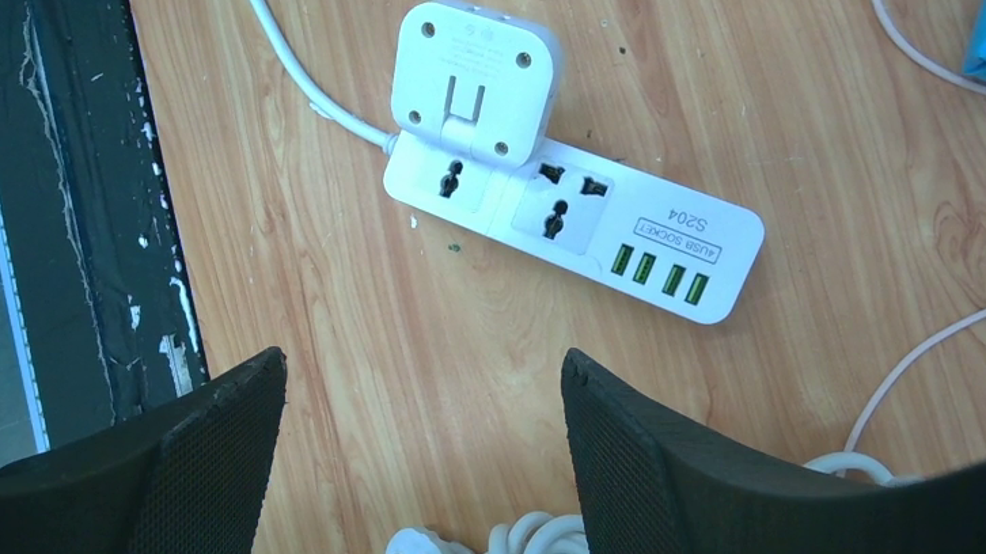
Taking the white power strip at (660, 241) as the reference point, is the white plug at (481, 57) to the right or to the left in the picture? -> Left.
To be placed on the white plug at (481, 57), does the white power strip at (660, 241) have to go down or up in the frame? -> Up.
